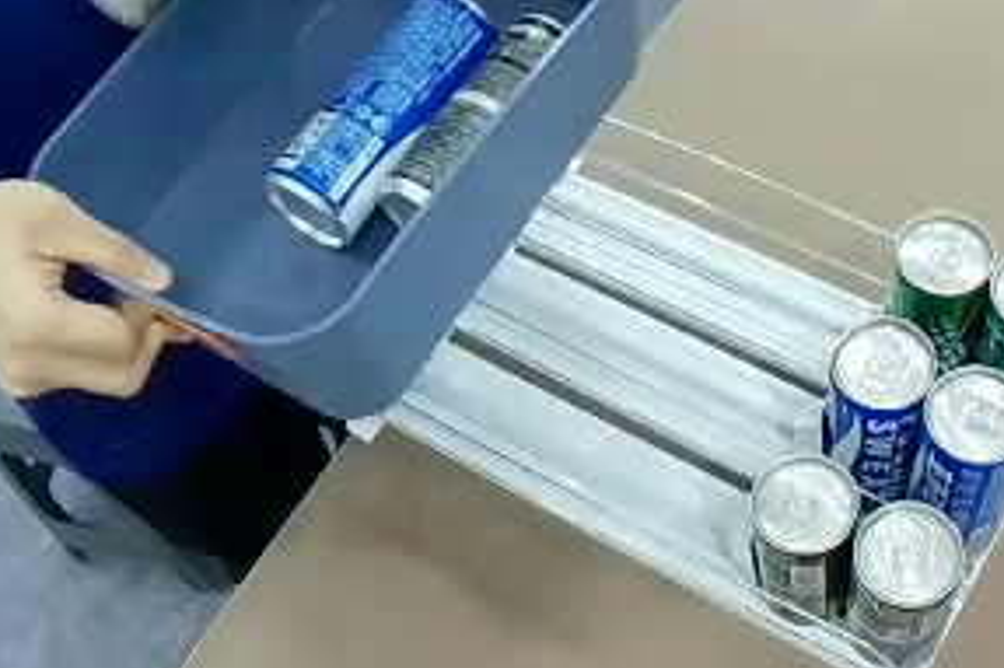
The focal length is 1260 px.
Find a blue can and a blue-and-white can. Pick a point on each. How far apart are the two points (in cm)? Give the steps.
Blue can: pixel (330, 176), depth: about 58.0 cm
Blue-and-white can: pixel (974, 407), depth: about 57.8 cm
Difference across the image: about 32.2 cm
Depth difference = 58.0 - 57.8 = 0.2 cm
Straight-line distance = sqrt(difference across the image^2 + depth difference^2) = sqrt(32.2^2 + 0.2^2) = 32.2 cm
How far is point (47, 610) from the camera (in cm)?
175.7
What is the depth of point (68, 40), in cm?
61.7
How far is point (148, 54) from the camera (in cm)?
57.6
